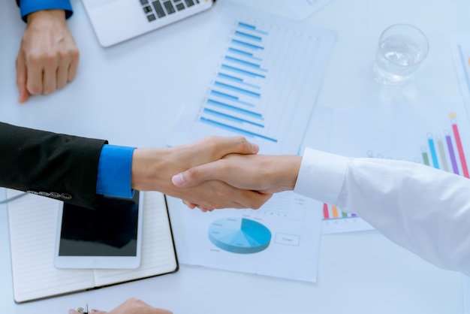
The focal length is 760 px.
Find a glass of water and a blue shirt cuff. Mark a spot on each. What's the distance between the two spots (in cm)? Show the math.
Glass of water: pixel (399, 54), depth ≈ 124.6 cm
Blue shirt cuff: pixel (115, 171), depth ≈ 109.0 cm
Gap in the image plane ≈ 47.8 cm
Depth gap = 124.6 - 109.0 = 15.6 cm
Distance = √(gap in the image plane² + depth gap²) = √(47.8² + 15.6²) = 50.3 cm
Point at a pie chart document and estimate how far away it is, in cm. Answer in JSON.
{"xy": [253, 238], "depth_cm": 110.8}
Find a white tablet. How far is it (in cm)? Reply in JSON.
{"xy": [100, 234], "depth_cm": 109.2}
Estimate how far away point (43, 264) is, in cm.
107.8
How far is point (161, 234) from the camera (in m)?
1.103
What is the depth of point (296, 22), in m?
1.263
